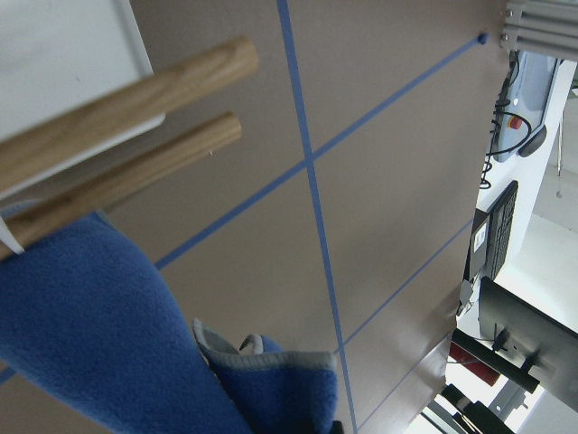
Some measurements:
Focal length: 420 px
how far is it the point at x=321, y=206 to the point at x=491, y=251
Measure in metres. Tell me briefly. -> The distance is about 0.845 m.
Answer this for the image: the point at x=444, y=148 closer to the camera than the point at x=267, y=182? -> No
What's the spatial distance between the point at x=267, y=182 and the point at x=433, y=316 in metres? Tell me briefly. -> Around 0.626 m, point to point.
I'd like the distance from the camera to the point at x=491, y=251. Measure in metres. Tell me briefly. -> Roughly 1.139 m from the viewpoint.
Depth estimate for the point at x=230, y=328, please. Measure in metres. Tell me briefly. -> Close to 0.455 m.
